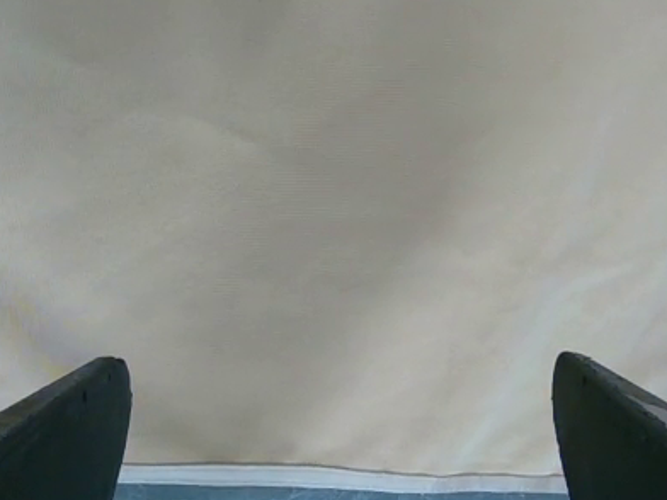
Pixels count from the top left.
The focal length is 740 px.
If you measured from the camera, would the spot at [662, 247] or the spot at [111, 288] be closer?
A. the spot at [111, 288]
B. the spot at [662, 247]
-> A.
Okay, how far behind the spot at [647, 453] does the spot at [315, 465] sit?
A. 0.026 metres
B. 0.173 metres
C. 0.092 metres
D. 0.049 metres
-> B.
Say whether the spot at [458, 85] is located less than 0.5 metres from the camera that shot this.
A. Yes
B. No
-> A.
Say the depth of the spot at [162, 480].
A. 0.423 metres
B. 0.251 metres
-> B.
